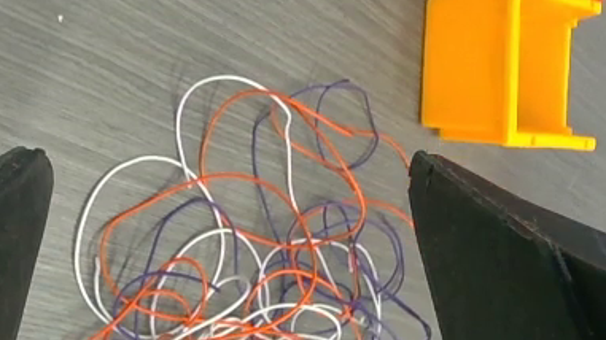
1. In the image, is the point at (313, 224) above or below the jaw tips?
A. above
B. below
B
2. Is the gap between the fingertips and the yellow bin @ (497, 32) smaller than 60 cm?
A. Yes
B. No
A
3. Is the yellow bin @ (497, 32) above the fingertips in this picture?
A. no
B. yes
B
